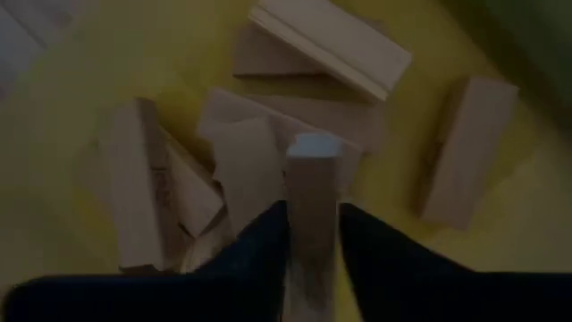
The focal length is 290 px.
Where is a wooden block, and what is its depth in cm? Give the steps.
Position in the image: (485, 99)
Endpoints: (441, 223), (491, 79)
Apparent size = √((491 - 441)² + (223 - 79)²) = 152 px
True size ≈ 7.5 cm
Depth = focal length · true size / apparent size = 290 · 7.5 / 152 = 14.3 cm
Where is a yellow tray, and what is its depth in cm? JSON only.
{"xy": [147, 47], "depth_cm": 16.3}
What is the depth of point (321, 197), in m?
0.086
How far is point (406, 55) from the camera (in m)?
0.127
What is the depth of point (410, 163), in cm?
16.1
